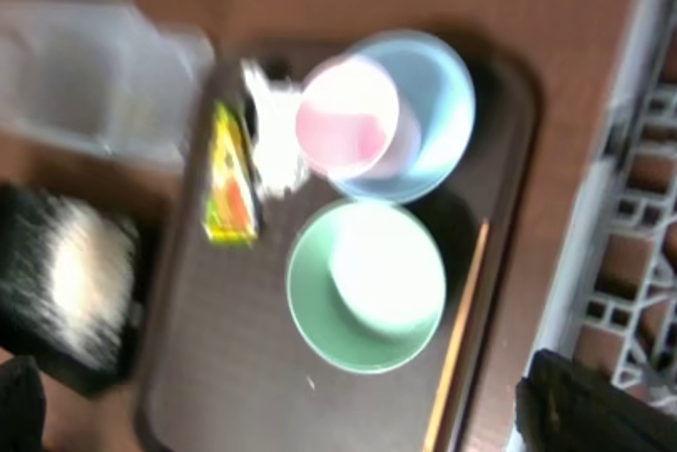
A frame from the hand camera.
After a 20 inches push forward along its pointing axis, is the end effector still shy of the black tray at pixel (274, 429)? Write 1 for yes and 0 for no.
0
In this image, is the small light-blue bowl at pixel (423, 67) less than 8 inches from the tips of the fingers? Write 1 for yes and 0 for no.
0
